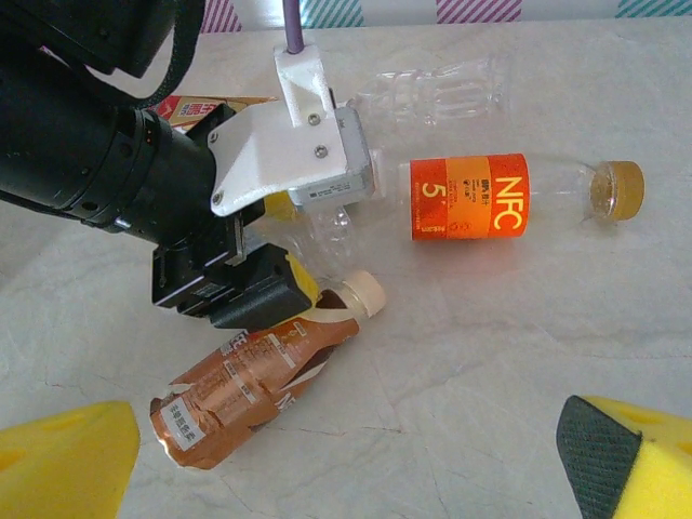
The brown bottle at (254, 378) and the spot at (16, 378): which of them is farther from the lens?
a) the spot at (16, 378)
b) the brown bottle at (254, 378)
a

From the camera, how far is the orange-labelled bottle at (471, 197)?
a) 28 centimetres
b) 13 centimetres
a

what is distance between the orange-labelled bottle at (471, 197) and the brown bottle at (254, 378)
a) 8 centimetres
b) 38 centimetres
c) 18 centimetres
c

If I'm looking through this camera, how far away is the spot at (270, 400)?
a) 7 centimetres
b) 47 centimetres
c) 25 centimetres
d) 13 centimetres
c

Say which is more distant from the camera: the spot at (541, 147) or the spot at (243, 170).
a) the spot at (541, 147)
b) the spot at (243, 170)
a

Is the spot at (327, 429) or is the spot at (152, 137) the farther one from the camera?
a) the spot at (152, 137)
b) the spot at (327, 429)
b

